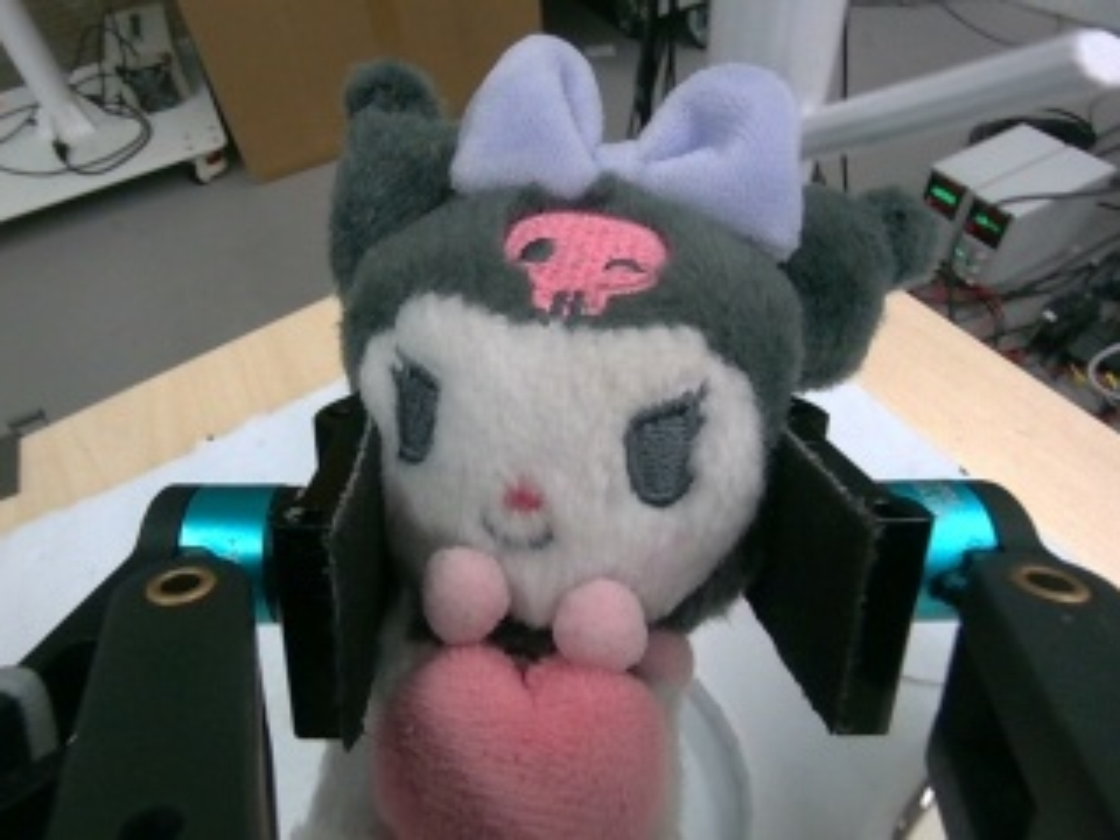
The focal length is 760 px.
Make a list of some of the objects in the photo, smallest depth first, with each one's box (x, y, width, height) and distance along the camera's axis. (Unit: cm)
1. white power supply: [948, 147, 168, 140]; 109.2 cm
2. white power supply: [924, 126, 140, 140]; 114.2 cm
3. cardboard box: [178, 0, 361, 182]; 162.7 cm

